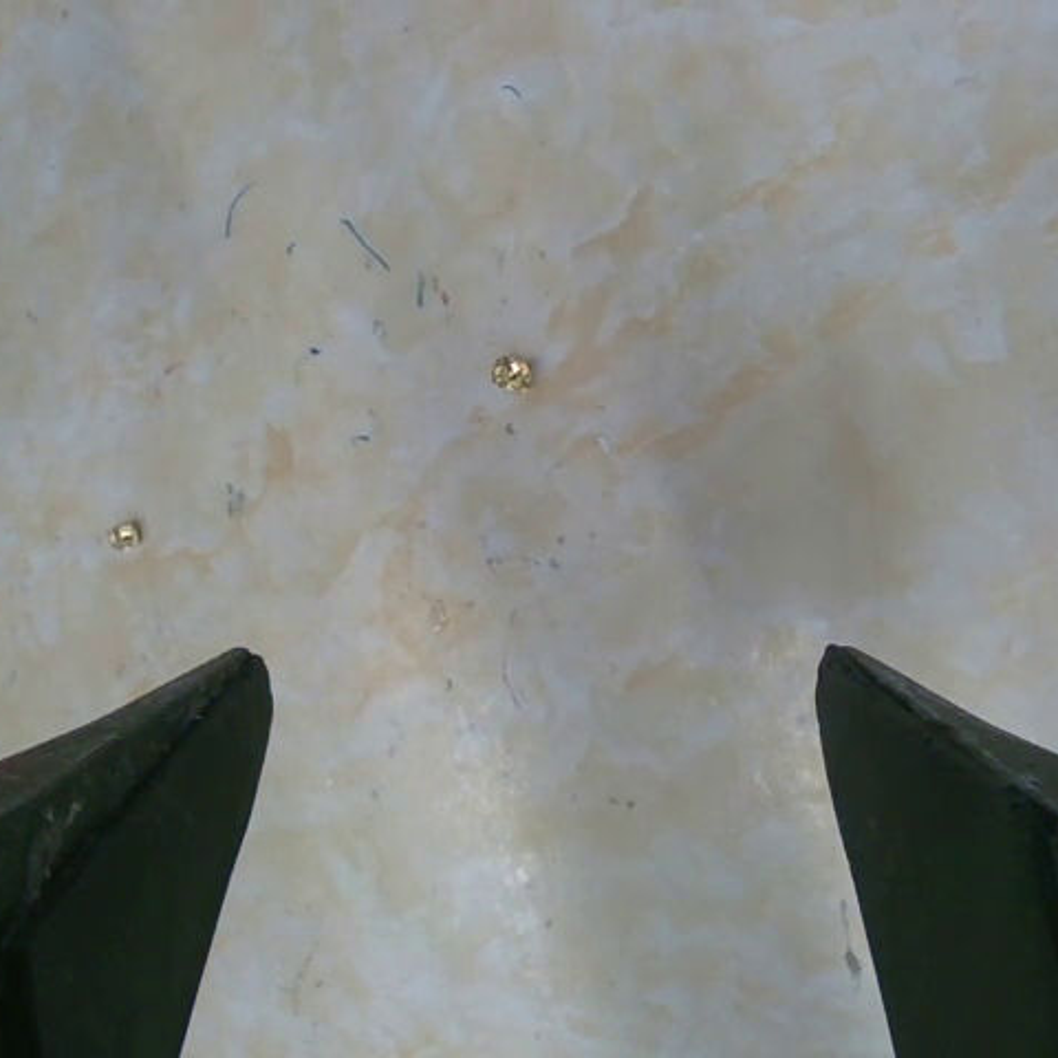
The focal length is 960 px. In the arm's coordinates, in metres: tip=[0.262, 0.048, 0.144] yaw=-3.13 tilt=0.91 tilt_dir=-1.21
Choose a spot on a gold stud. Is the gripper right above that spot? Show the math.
Gold stud: at (510, 375)
Going straight down, the gripper lands at: (733, 595)
Error right in the picture ≈ -0.067 m
Error up in the picture ≈ 0.064 m
Picture right, in the arm's axes = (cos(yaw), sin(yaw)) = (cos(-3.13), sin(-3.13)) = (-1.000, -0.012)
Picture up, in the arm's axes = (-sin(yaw), cos(yaw)) = (0.012, -1.000)
Move = error right × picture right + error up × picture up = -0.067 × (-1.000, -0.012) + 0.064 × (0.012, -1.000) = (0.068, -0.063) m
Target = tip + move = (0.262, 0.048) + (0.068, -0.063) = (0.330, -0.015) m
Distance to move = √(0.068² + (-0.063)²) = 0.093 m
Lined up (within 0.02 m)? 0.093 ≥ 0.02, so no
